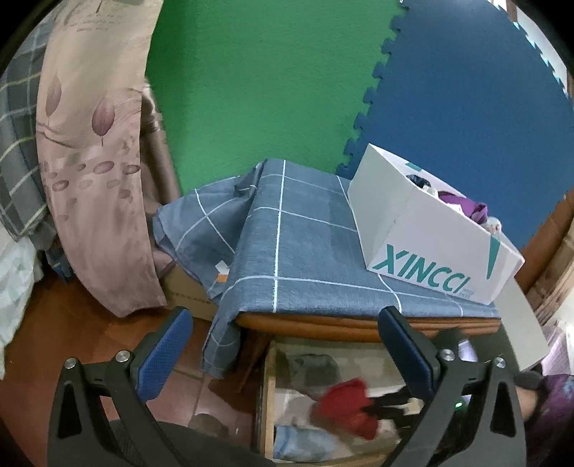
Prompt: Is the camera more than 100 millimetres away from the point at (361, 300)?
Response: Yes

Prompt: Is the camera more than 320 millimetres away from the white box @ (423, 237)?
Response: No

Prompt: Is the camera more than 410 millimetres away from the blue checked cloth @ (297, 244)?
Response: No

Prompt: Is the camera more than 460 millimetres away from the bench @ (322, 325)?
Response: No

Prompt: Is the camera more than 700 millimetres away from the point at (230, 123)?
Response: No

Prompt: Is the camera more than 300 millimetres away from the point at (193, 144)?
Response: Yes

